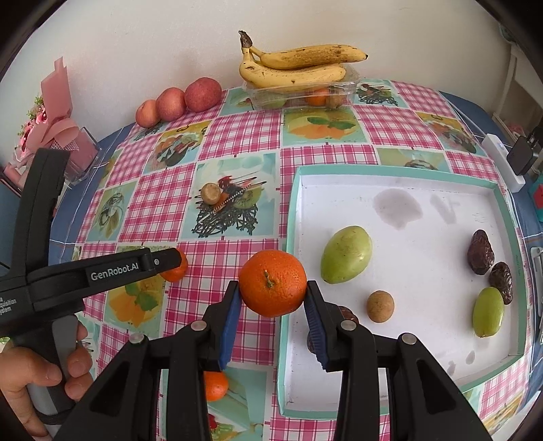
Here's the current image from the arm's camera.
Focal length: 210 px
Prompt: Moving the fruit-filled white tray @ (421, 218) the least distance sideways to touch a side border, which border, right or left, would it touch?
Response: Right.

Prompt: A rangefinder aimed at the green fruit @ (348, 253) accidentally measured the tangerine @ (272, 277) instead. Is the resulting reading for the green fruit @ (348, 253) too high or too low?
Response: Too low.

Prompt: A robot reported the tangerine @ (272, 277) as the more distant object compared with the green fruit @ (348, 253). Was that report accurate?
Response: No.

